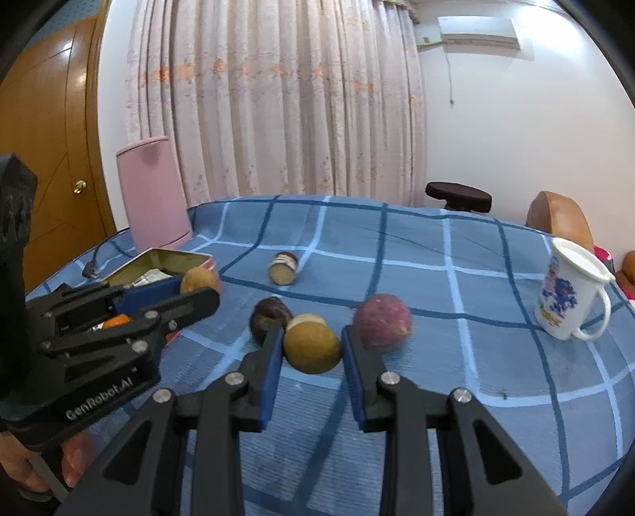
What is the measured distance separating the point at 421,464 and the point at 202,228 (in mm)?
539

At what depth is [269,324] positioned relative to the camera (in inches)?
8.05

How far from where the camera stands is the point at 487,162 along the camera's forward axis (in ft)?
5.544

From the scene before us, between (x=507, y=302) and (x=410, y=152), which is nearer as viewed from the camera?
(x=507, y=302)

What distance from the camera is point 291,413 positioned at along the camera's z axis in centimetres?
15.4

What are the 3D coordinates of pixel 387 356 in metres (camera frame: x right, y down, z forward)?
(0.067, 0.072, 0.193)

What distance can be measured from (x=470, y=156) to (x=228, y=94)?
2.178 meters

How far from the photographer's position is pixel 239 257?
1.239ft

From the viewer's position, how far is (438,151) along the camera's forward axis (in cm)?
199.0

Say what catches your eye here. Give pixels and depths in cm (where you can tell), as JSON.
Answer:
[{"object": "purple fruit", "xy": [382, 322], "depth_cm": 17.8}, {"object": "white printed mug", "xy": [568, 296]}, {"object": "small jar", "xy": [283, 267], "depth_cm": 29.2}, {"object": "pink kettle", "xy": [153, 194], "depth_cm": 36.9}, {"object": "dark fruit", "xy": [270, 316]}]

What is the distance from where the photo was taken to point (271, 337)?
0.106 m

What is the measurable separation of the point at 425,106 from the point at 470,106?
1.552ft

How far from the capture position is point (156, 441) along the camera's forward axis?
0.143 feet

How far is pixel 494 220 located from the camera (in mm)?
321

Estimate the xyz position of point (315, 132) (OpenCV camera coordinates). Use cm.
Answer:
(3.3, -81.9, 125.9)

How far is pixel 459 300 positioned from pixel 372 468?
0.210m

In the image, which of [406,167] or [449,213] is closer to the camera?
[449,213]
